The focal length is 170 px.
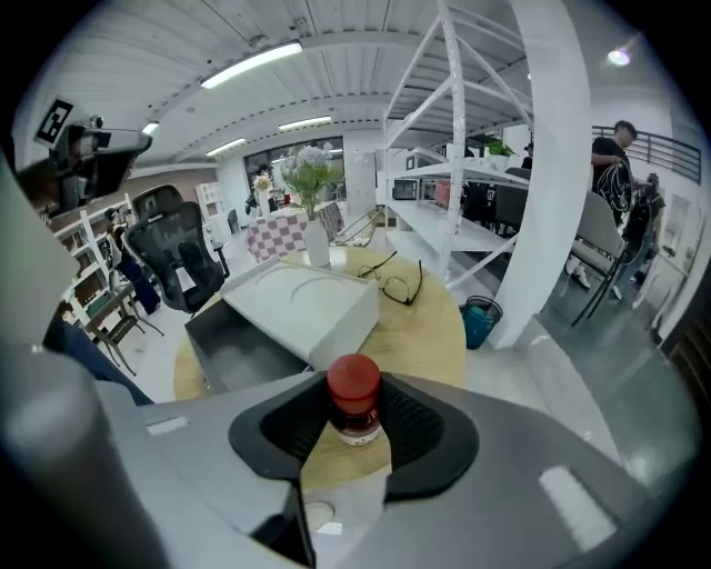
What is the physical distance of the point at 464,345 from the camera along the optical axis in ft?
0.733

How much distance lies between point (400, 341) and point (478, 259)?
1562mm

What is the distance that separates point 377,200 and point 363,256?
204.12 inches

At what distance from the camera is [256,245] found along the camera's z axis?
4.295 feet

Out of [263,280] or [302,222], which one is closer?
[263,280]

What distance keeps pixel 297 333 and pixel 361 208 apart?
5533 millimetres

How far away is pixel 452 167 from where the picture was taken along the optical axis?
59.0cm

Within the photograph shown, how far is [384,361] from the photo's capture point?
222mm

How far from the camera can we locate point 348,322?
191 millimetres

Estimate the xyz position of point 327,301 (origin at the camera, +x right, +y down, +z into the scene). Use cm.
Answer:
(-3.7, 1.8, 21.9)

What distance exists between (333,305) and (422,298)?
0.194m

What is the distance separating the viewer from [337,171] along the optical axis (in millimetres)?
390

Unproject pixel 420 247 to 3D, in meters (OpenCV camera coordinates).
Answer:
(0.835, -0.521, 2.027)

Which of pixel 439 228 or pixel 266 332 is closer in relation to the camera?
pixel 266 332

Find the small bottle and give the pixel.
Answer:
(356,401)

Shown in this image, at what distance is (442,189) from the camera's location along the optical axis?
3136 mm

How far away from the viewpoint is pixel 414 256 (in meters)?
1.820

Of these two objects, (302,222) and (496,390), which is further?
(302,222)
